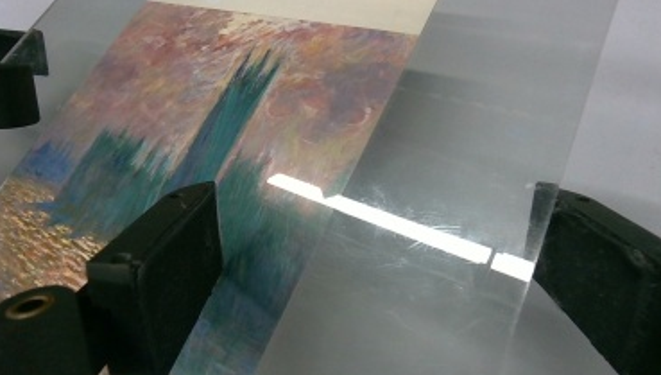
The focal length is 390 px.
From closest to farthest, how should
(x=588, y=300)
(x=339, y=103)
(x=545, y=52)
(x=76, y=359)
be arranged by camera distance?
(x=76, y=359), (x=588, y=300), (x=339, y=103), (x=545, y=52)

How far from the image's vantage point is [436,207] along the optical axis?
91mm

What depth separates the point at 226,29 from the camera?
147 millimetres

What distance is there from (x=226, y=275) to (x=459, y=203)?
56mm

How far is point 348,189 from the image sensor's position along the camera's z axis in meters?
0.094

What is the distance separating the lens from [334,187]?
8.8 centimetres

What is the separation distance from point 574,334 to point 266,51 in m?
0.129

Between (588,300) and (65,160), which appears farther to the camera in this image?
(65,160)

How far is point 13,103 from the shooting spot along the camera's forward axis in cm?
14.1

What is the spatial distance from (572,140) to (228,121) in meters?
0.107

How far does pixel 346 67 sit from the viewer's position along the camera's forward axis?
10.5 cm

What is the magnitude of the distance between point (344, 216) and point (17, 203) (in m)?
0.124

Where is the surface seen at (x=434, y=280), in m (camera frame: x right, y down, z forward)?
(0.022, 0.020, 0.084)

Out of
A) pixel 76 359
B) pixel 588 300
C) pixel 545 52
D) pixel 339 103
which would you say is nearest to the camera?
pixel 76 359

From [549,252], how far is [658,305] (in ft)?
0.072

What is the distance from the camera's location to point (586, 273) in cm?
7.1

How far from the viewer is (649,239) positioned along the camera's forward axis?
64mm

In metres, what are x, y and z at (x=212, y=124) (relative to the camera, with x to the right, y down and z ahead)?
(-0.038, -0.020, 0.127)

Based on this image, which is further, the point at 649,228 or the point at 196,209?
the point at 649,228

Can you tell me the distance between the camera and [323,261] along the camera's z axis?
0.090 metres

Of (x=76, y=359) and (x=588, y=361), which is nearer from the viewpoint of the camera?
(x=76, y=359)

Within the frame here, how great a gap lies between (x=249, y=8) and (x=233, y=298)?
112mm

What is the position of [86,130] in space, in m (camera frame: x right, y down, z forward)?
(-0.091, -0.021, 0.146)
